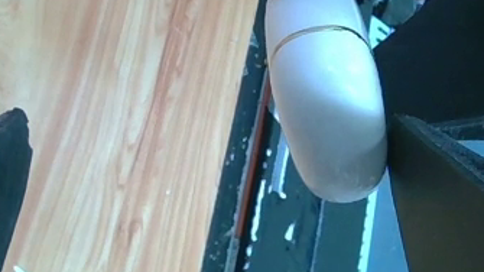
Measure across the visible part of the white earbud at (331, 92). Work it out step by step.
True span ~ 2.2 cm
Endpoints: (276, 105), (379, 82)
Span in the image = sqrt((379 - 276)**2 + (105 - 82)**2) = 106 px
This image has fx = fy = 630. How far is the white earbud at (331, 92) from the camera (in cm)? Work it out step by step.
Depth = focal length * true span / span in the image = 630 * 2.2 / 106 = 13.1 cm
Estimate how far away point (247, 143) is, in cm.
45.0
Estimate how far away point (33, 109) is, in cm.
34.9
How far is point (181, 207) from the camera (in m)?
0.404
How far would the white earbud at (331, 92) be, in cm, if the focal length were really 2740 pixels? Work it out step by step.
Depth = focal length * true span / span in the image = 2740 * 2.2 / 106 = 56.9 cm
